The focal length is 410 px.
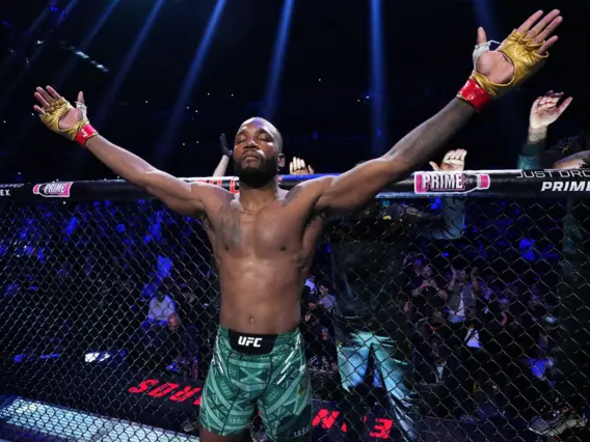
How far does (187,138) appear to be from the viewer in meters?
12.6

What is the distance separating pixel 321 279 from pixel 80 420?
2.29 meters

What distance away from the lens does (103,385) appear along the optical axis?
3.56 meters

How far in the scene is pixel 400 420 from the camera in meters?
2.10

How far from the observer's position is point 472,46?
7.87 metres

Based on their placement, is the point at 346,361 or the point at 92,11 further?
the point at 92,11

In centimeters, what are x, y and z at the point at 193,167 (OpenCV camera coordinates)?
(-319, -168, 1305)

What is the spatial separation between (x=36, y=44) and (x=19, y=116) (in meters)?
3.24

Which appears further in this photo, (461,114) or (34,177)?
(34,177)

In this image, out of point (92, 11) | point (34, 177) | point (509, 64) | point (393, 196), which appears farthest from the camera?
point (34, 177)

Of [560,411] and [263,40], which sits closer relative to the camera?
[560,411]

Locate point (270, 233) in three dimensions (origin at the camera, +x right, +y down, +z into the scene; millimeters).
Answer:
(-88, 47, 1488)

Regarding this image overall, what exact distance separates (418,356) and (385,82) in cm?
743

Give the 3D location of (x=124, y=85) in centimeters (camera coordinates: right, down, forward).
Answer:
(-420, -333, 1022)

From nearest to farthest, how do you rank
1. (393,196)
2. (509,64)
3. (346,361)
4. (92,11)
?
(509,64), (393,196), (346,361), (92,11)

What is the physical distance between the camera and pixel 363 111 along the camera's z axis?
34.8 ft

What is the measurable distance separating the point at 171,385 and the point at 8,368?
3.77ft

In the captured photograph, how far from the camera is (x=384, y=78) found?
9.29 m

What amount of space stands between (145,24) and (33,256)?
6.58 m

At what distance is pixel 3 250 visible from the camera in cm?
282

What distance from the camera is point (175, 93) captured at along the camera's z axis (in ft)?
35.8

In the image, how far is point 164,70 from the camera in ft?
32.0

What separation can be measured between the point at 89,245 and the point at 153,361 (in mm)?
2154
